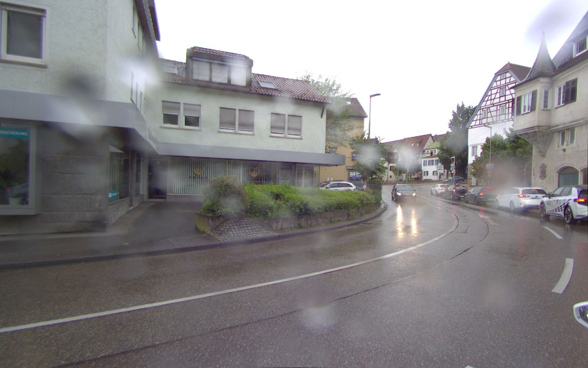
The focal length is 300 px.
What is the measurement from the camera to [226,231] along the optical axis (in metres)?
8.91

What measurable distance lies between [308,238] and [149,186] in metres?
14.3

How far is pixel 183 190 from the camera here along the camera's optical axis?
18024mm

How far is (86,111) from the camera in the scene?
805 centimetres

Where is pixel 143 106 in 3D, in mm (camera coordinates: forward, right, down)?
(17129, -8661, -4319)

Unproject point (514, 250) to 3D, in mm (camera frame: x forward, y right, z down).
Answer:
(7075, 5111, 1454)

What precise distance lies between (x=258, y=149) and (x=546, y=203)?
15.0m

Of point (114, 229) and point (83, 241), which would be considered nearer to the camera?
point (83, 241)

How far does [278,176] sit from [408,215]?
8.66 metres

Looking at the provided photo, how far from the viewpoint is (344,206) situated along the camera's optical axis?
13935 millimetres

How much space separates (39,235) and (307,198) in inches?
325

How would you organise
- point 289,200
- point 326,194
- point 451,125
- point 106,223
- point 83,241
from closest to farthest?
point 83,241, point 106,223, point 289,200, point 326,194, point 451,125

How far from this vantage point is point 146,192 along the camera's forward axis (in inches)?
687

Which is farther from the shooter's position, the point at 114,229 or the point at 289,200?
the point at 289,200

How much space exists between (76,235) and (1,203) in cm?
183

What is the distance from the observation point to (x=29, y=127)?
25.5ft

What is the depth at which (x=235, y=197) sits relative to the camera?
9776 mm

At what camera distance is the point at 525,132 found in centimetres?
2386

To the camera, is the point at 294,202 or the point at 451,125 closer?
the point at 294,202

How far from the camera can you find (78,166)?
27.7ft

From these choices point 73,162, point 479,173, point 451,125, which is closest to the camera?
point 73,162

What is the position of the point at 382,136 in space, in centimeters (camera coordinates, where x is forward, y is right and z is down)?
(1998, 574, -319)

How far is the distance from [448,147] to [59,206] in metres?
79.3
